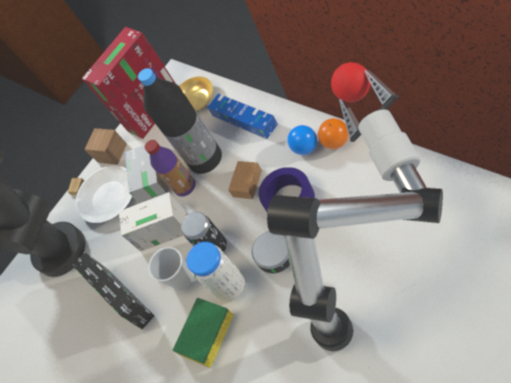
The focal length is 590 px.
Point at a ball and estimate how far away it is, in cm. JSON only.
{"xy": [302, 140], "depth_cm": 128.6}
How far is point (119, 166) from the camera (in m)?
1.467
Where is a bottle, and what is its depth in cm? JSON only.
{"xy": [180, 123], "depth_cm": 124.4}
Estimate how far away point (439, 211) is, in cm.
97.9
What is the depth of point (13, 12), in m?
2.398
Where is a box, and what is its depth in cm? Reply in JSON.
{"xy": [243, 116], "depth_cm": 140.1}
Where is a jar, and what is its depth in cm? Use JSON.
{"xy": [202, 230], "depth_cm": 118.6}
